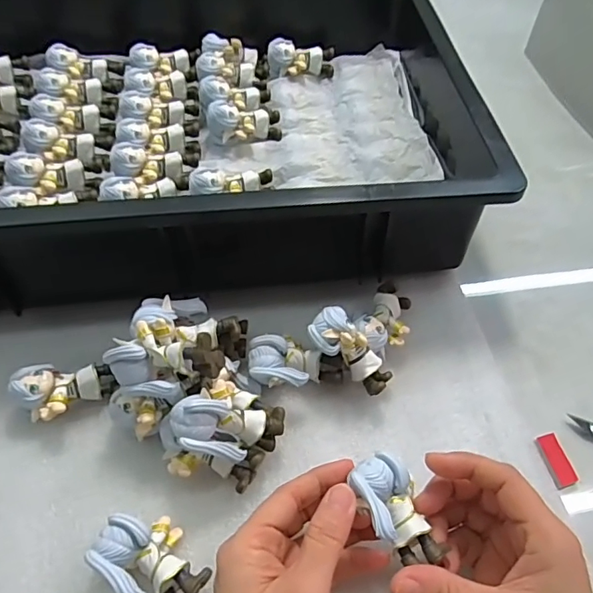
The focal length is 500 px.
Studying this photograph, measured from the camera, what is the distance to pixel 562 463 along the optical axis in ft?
0.961

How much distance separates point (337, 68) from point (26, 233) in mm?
330

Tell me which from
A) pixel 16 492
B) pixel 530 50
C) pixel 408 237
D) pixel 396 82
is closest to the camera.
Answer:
pixel 16 492

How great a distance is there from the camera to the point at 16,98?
48.0 centimetres

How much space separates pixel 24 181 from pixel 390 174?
27.4cm

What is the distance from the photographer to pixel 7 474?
12.15 inches

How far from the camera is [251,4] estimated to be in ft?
1.905

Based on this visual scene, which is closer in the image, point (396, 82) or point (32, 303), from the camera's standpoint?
point (32, 303)

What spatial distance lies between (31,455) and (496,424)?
29.5cm

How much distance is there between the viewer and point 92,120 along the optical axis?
461mm

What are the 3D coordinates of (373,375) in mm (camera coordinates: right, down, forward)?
(52, 53, 326)

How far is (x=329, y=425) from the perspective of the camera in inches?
12.59

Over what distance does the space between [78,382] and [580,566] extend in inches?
11.75

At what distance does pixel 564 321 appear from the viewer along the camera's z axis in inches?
14.48

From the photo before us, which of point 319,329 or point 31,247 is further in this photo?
point 31,247

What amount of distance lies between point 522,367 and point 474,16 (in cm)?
53.6

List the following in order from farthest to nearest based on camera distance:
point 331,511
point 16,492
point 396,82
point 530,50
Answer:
point 530,50 > point 396,82 > point 16,492 > point 331,511

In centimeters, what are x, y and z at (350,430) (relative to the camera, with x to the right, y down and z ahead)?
(3.6, 8.9, 31.6)

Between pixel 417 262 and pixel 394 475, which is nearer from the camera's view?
pixel 394 475

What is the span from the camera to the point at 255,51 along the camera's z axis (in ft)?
1.729

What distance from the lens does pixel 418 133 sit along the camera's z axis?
439 millimetres

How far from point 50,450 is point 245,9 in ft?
1.555

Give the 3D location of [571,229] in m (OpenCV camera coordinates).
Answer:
(0.241, -0.058, 0.423)
